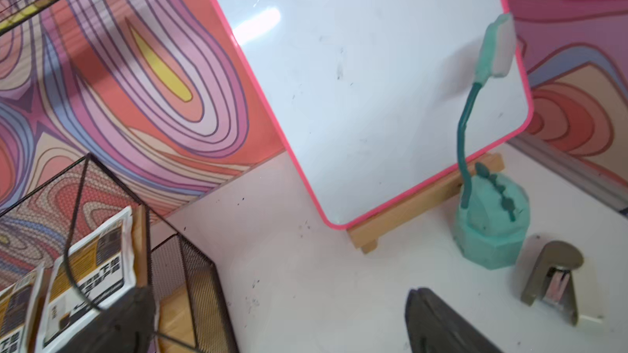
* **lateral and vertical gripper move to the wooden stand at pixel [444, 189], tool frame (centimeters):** 19 to the right, 9 down
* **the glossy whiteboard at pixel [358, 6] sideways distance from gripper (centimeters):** 8 to the right
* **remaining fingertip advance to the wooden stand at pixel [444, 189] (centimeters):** 20
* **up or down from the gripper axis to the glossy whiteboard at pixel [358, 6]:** up
